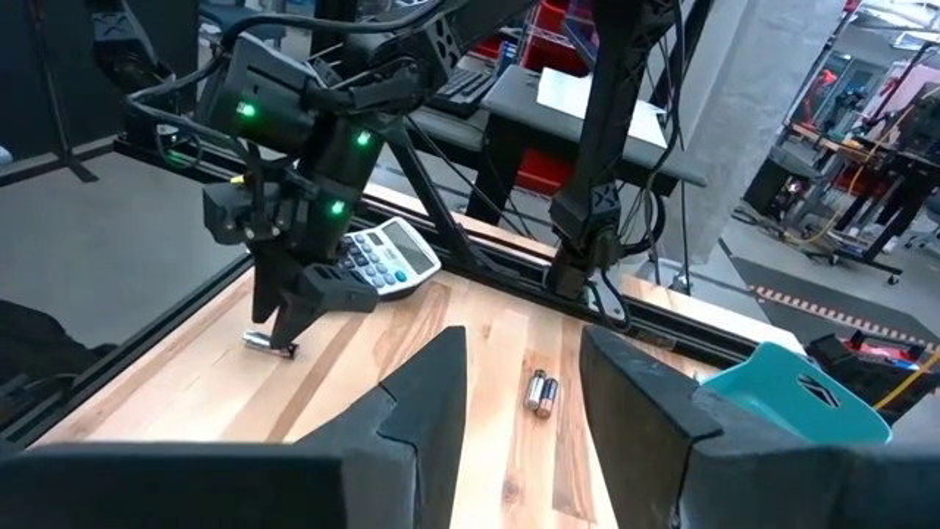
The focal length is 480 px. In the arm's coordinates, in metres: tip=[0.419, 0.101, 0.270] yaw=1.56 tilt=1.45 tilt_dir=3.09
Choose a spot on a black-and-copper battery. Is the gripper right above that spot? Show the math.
Black-and-copper battery: pixel (550, 391)
Spot straight below the gripper: below the image
Error right in the image ≈ 0.138 m
Error up in the image ≈ 0.283 m
Image right, in the arm's axes = (cos(yaw), sin(yaw)) = (cos(1.56), sin(1.56)) = (0.011, 1.000)
Image up, in the arm's axes = (-sin(yaw), cos(yaw)) = (-1.000, 0.011)
Move = error right × image right + error up × image up = 0.138 × (0.011, 1.000) + 0.283 × (-1.000, 0.011) = (-0.281, 0.141) m
Goal = tip + move = (0.419, 0.101) + (-0.281, 0.141) = (0.138, 0.242) m
Length of the move = √((-0.281)² + 0.141²) = 0.314 m
Lined up (within 0.02 m)? 0.314 ≥ 0.02, so no
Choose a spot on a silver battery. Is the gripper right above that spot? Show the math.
Silver battery: pixel (256, 340)
Spot straight below the gripper: below the image
Error right in the image ≈ -0.152 m
Error up in the image ≈ 0.267 m
Image right, in the arm's axes = (cos(yaw), sin(yaw)) = (cos(1.56), sin(1.56)) = (0.011, 1.000)
Image up, in the arm's axes = (-sin(yaw), cos(yaw)) = (-1.000, 0.011)
Move = error right × image right + error up × image up = -0.152 × (0.011, 1.000) + 0.267 × (-1.000, 0.011) = (-0.269, -0.149) m
Goal = tip + move = (0.419, 0.101) + (-0.269, -0.149) = (0.150, -0.048) m
Length of the move = √((-0.269)² + (-0.149)²) = 0.308 m
Lined up (within 0.02 m)? 0.308 ≥ 0.02, so no
